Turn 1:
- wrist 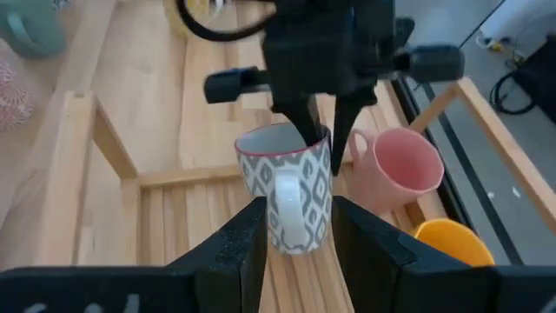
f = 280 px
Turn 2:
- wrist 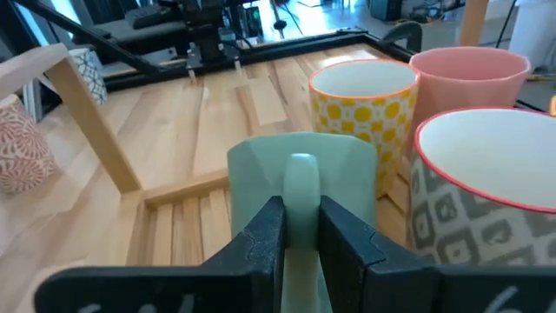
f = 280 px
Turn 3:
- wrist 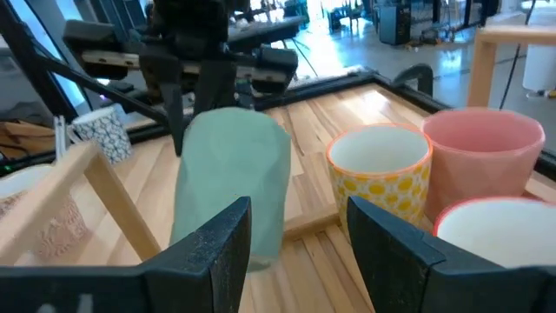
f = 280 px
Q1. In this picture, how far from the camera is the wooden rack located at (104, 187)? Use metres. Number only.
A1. 0.241

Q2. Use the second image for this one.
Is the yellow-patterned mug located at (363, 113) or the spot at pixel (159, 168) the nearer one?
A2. yellow-patterned mug located at (363, 113)

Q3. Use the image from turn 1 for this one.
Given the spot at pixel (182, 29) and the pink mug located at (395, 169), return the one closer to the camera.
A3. pink mug located at (395, 169)

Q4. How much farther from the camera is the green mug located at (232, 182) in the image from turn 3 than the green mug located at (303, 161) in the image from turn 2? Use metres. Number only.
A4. 0.074

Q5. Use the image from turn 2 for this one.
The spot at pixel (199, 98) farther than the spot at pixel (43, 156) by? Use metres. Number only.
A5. 0.167

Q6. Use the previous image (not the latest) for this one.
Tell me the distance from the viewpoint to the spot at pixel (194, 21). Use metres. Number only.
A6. 0.602

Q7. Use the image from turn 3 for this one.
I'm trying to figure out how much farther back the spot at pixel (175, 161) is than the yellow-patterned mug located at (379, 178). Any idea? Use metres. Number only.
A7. 0.346

